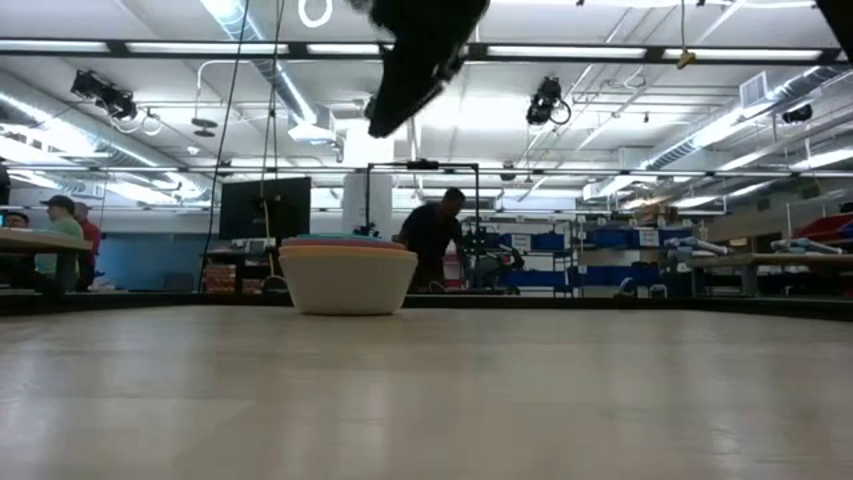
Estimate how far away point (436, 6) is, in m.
0.346
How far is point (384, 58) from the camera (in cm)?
34.9
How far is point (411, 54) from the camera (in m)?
0.336
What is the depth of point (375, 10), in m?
0.293
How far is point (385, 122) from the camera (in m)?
0.377
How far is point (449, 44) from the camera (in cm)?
29.5
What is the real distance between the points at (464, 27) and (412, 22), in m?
0.084
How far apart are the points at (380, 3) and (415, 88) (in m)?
0.078
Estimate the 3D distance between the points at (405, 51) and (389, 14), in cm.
4.6
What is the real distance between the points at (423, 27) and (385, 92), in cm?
8.3
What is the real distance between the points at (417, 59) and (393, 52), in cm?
1.9
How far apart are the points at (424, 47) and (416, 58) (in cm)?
4.4
